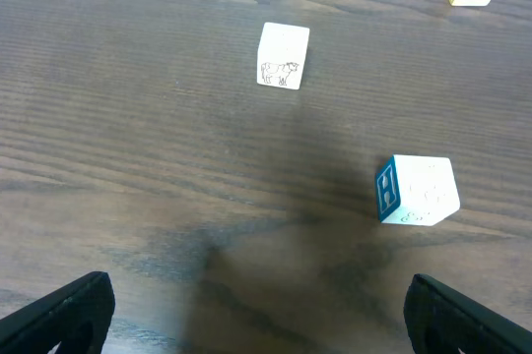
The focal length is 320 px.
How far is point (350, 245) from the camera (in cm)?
18.3
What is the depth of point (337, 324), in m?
0.167
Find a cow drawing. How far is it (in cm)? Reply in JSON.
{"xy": [272, 70], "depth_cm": 21.4}
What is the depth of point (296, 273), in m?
0.176
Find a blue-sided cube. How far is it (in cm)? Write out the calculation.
Location: (386, 181)
Edge pixels: (385, 164), (390, 215)
Apparent span = √((390 - 385)² + (215 - 164)²) = 51 px
Real span ≈ 2.9 cm
Distance = focal length × real span / apparent span = 320 × 2.9 / 51 = 18.2 cm
